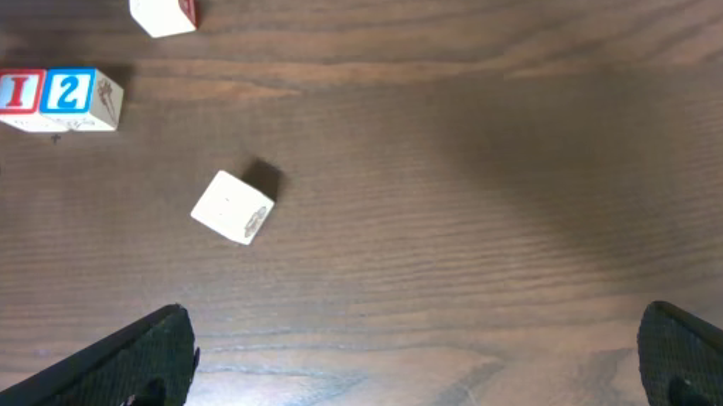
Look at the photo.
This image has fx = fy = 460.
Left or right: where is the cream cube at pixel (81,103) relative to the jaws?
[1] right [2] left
2
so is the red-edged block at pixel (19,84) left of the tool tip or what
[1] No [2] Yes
2
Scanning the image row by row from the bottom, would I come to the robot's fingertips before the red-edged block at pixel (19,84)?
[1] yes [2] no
1
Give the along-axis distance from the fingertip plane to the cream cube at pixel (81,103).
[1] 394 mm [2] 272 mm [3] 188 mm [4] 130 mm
3
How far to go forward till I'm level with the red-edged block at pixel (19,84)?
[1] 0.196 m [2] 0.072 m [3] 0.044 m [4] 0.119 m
1
